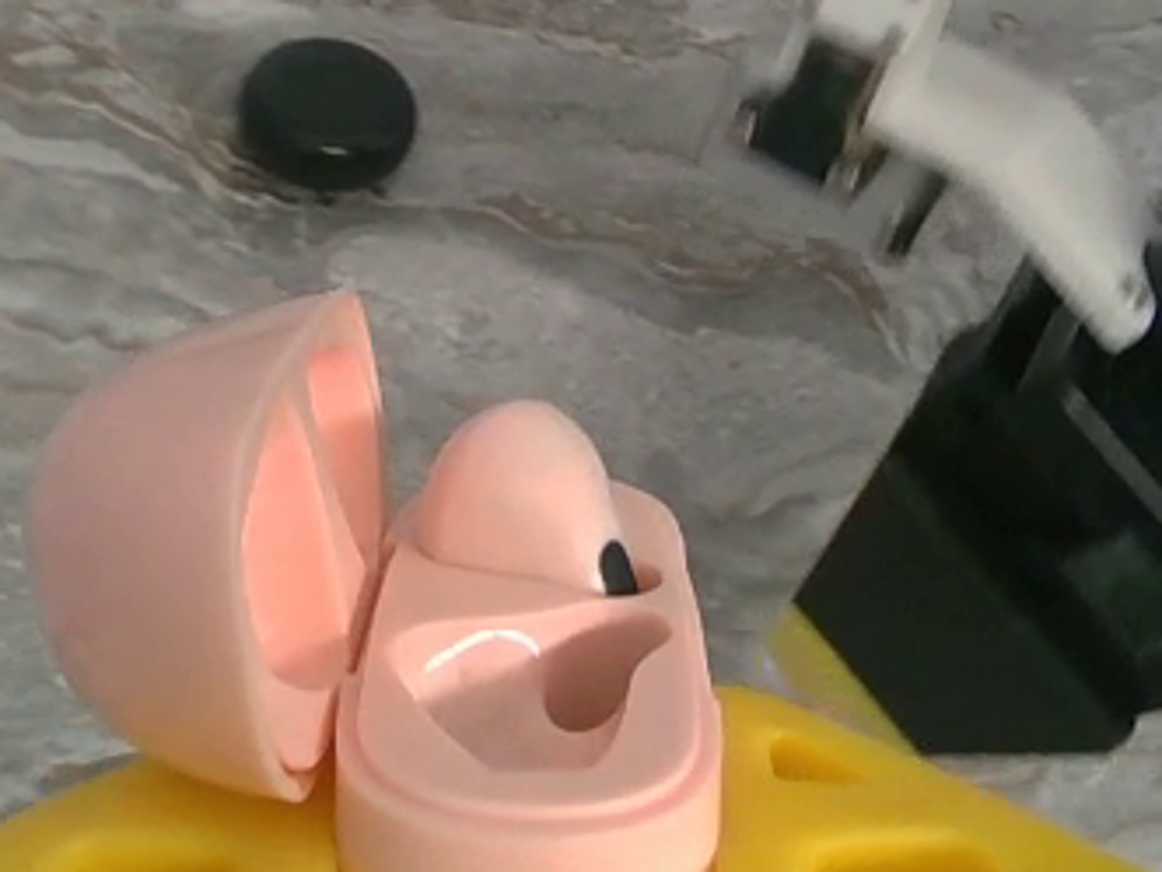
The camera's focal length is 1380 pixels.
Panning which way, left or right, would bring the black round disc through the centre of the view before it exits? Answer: left
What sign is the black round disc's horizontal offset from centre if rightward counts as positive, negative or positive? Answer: negative
